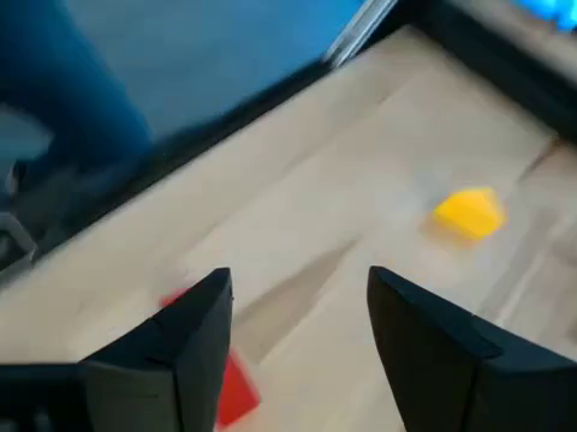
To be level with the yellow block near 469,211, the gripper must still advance 17.0 centimetres.
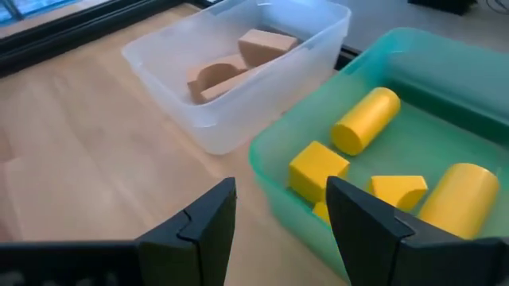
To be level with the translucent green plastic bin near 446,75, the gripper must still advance 12.2 centimetres.
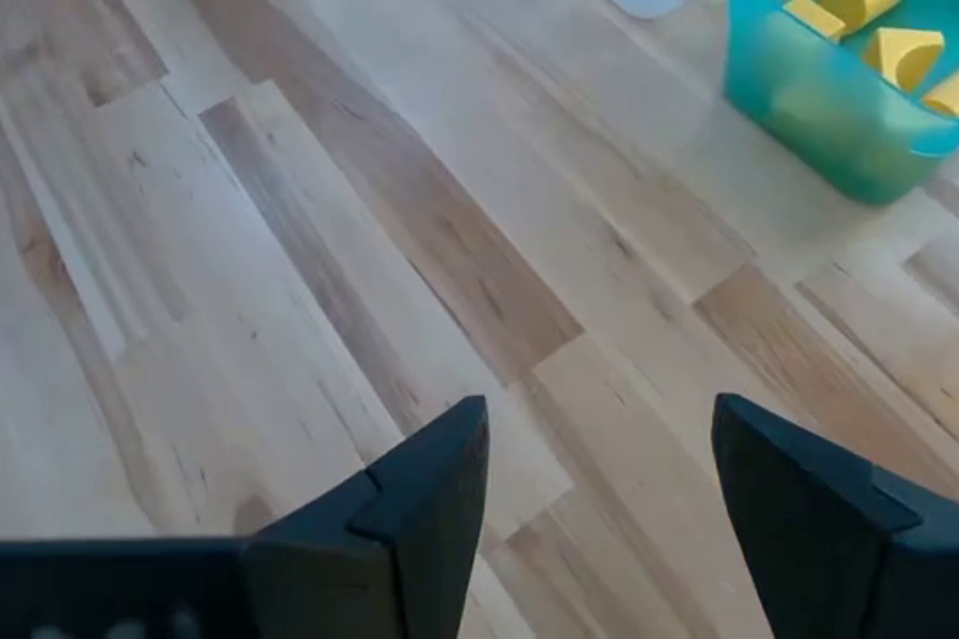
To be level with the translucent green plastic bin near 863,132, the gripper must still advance 16.4 centimetres.
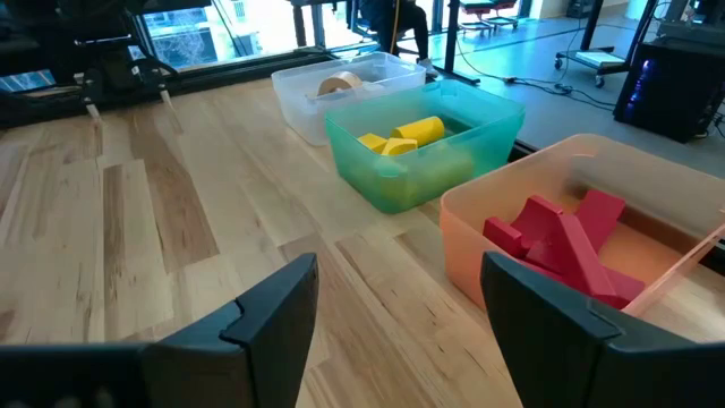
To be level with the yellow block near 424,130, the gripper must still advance 34.0 centimetres.
